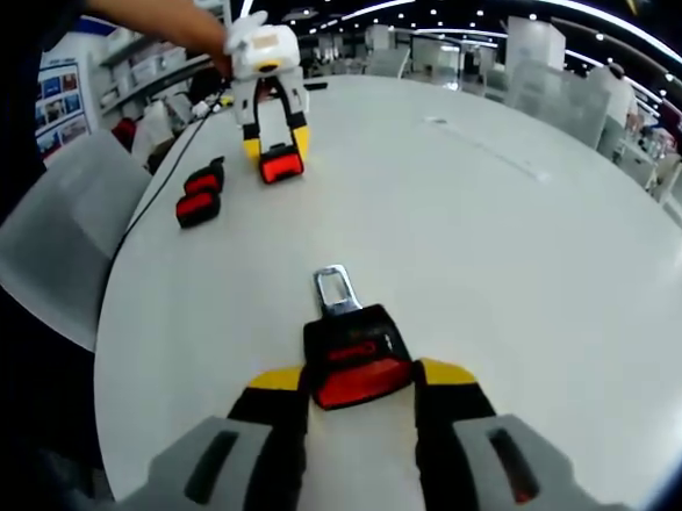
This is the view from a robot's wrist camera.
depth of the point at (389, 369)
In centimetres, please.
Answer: 10.1 cm
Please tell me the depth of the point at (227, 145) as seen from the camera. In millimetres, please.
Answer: 438 mm
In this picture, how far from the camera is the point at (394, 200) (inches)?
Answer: 9.2 in
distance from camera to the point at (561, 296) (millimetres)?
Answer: 135 mm
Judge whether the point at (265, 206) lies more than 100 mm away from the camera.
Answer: Yes
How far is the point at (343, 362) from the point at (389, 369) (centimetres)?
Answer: 2.1 cm
